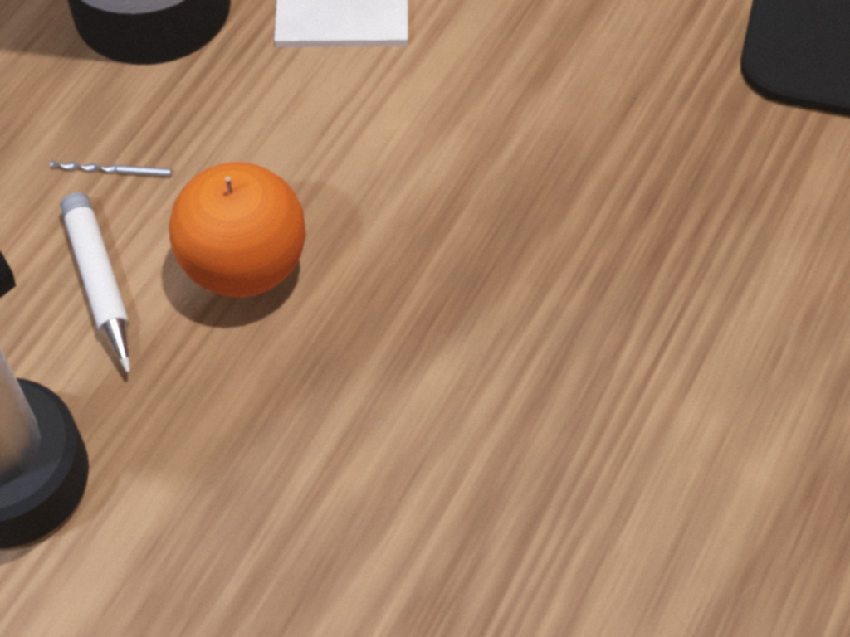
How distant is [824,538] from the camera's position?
659 mm

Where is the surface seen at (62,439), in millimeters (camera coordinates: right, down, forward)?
(-158, 53, 648)

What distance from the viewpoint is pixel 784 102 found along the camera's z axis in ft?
2.584

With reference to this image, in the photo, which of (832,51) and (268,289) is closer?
(268,289)

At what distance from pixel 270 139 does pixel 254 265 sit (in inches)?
4.53

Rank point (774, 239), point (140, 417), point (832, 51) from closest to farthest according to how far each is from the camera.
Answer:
point (140, 417)
point (774, 239)
point (832, 51)

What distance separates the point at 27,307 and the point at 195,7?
18.6 centimetres

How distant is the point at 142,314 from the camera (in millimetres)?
723

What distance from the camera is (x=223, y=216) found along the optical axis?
2.239 feet

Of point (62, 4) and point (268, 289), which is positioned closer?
point (268, 289)

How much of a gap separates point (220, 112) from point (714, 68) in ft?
0.873

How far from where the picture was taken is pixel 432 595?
0.646 metres

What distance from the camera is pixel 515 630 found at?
25.09 inches

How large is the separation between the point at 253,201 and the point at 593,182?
7.20 inches

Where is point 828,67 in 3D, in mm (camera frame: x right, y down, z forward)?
(214, -133, 791)

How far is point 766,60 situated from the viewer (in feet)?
2.604

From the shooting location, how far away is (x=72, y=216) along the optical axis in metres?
0.737

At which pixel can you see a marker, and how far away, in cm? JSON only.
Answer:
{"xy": [97, 274], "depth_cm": 71.8}
